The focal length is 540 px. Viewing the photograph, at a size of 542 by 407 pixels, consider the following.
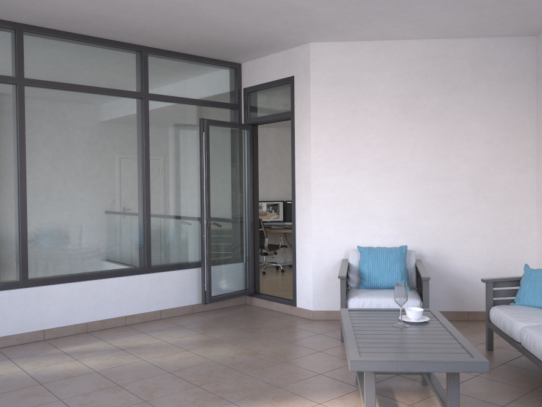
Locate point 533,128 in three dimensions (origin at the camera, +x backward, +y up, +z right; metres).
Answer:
(-5.45, 0.76, 2.66)

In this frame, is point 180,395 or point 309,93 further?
point 309,93

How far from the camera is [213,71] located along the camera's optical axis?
20.7 feet

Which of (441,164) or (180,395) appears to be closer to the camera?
(180,395)

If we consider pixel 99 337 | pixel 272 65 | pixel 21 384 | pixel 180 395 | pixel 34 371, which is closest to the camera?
pixel 180 395

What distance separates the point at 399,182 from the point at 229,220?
6.40 feet

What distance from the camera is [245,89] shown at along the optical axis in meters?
6.50

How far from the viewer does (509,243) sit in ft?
18.0

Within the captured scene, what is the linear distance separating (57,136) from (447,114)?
386cm

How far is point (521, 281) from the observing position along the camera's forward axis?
14.5 ft

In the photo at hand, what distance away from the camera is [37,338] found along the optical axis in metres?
5.03

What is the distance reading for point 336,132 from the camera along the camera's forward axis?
563cm

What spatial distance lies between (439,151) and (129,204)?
3252mm

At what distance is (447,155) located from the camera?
5.54 meters

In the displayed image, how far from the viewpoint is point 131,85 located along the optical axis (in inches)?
223

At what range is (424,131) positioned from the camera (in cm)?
555

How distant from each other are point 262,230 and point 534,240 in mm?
4995

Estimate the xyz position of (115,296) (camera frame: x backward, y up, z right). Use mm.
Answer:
(-5515, -939, -1565)

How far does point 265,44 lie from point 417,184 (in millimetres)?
2156

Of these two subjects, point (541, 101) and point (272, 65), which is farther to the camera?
point (272, 65)

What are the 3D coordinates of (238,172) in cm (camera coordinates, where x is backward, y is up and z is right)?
(-632, 36, -37)

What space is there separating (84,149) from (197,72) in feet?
5.30

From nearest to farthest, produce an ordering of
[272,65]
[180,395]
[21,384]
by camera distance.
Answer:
[180,395]
[21,384]
[272,65]
